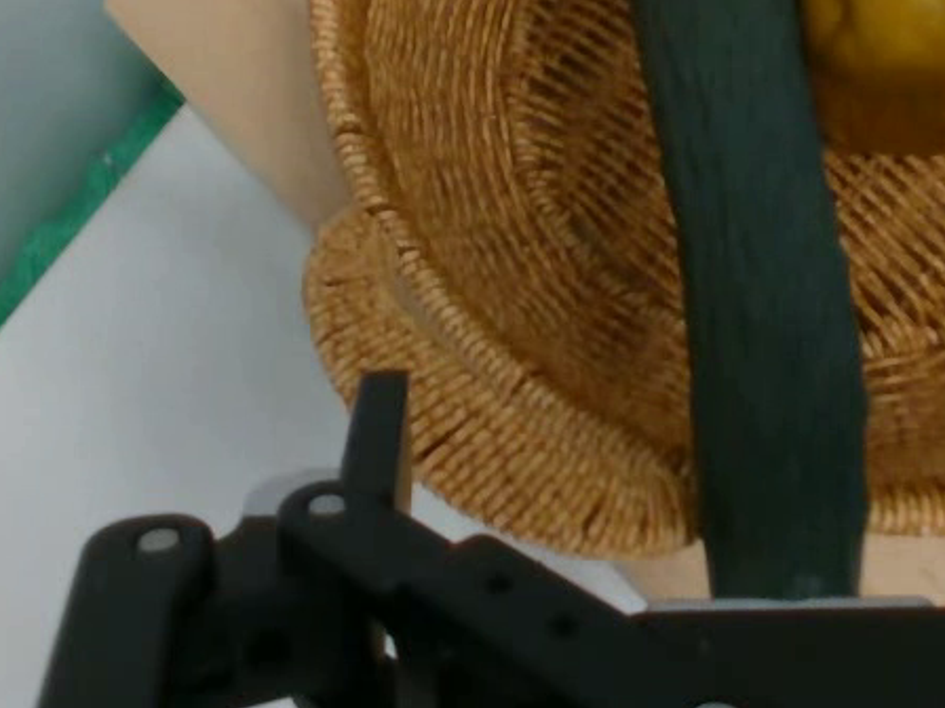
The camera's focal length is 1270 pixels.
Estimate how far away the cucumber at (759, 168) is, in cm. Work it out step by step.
Physical size ≈ 3.3 cm
Opposite edges: (666, 182), (820, 159)
Size in pixels = √((820 - 666)² + (182 - 159)²) = 156 px
Distance = focal length × physical size / size in pixels = 1270 × 3.3 / 156 = 26.9 cm
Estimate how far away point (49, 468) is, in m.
0.384
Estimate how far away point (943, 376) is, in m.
0.343
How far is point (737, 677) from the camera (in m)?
0.098
